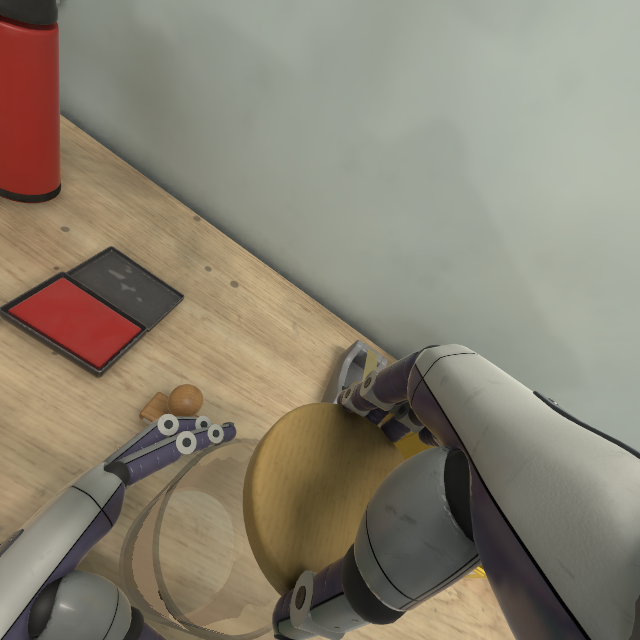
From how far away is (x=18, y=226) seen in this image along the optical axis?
1.288 ft

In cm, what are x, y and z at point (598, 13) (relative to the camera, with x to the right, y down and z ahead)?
(24.3, -26.7, 29.6)

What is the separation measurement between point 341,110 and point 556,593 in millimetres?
458

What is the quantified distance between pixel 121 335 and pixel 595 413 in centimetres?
71.0

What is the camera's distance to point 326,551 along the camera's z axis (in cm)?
15.2

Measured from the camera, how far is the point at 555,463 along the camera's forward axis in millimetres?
68

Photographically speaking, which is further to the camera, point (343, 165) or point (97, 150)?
point (97, 150)

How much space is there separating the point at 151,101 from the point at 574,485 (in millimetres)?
600

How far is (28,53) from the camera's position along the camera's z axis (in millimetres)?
302

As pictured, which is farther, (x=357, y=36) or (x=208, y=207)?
(x=208, y=207)

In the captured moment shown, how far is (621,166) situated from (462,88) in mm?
185

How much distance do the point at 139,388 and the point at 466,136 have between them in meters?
0.454

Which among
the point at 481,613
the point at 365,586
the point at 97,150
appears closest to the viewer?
the point at 365,586

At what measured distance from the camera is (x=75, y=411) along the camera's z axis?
0.324 m

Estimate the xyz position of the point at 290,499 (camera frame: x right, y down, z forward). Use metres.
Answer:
(-0.014, 0.084, 0.158)

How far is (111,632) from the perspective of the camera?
166 millimetres

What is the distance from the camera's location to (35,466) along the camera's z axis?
0.288m

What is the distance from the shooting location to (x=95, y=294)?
0.380 m

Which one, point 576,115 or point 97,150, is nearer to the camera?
point 576,115

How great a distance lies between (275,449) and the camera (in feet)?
0.558

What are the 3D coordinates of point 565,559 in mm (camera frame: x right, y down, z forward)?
(42, 41, 58)

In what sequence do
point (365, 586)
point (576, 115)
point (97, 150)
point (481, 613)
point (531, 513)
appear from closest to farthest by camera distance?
point (531, 513) → point (365, 586) → point (576, 115) → point (481, 613) → point (97, 150)

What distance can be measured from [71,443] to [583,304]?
24.11 inches
